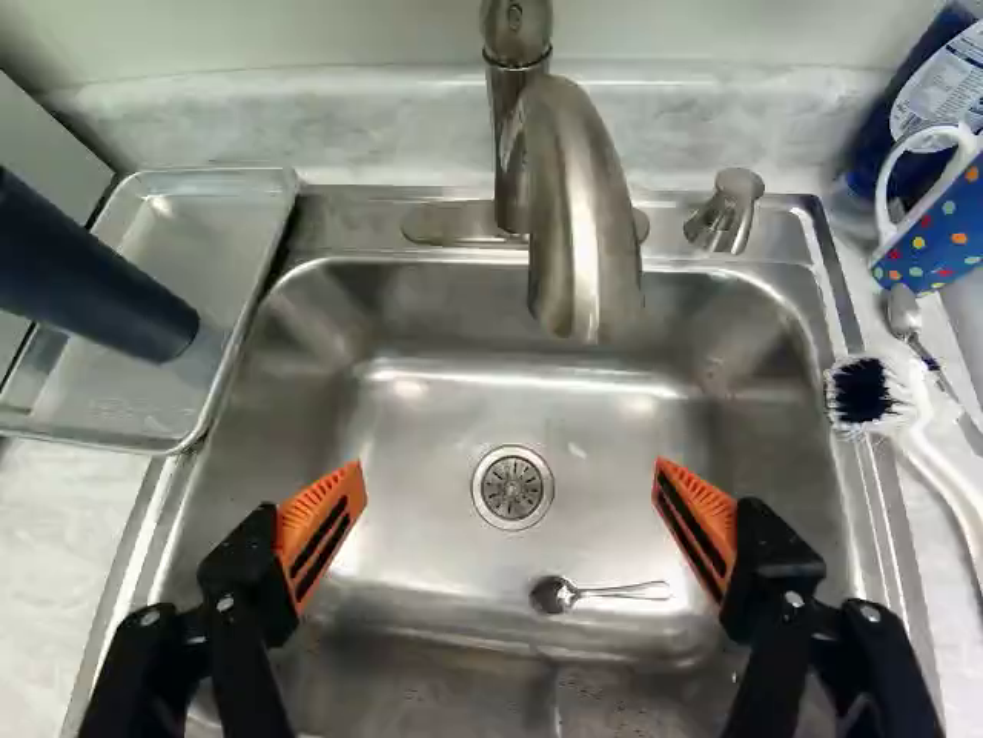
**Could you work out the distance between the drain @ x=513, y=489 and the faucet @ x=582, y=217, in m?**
0.426 m

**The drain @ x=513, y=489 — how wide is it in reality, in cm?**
11.3 cm

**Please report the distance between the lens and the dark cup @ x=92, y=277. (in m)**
0.272 m

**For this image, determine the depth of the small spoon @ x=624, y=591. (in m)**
0.448 m

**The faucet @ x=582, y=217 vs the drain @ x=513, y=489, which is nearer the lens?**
the faucet

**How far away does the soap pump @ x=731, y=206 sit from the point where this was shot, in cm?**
32.1 cm

